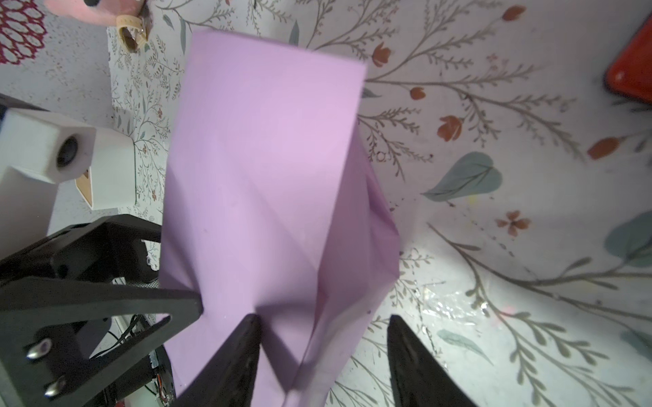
Question: Camera-to-spot at column 361, row 22 range?
[A] 8 cm [B] 5 cm [C] 14 cm [D] 23 cm
Answer: C

Question: I'd like the distance from the camera to the paper located at column 264, row 159.
[A] 7 cm [B] 15 cm
Answer: A

Question: How far is the spot at column 393, row 24 from where the picture was taken?
[A] 25 cm [B] 6 cm [C] 13 cm [D] 51 cm
Answer: C

Question: Say the depth of the spot at column 525, row 347.
[A] 6 cm [B] 10 cm [C] 4 cm
Answer: B

Question: Could you estimate how far the spot at column 123, row 232 is from the camera?
[A] 17 cm [B] 38 cm
Answer: A

Question: Depth to the spot at column 85, row 165, please.
[A] 30 cm [B] 14 cm [C] 7 cm [D] 3 cm
Answer: B

Question: How far off is the spot at column 59, row 283 from whoever took this picture?
[A] 6 cm [B] 11 cm
Answer: B

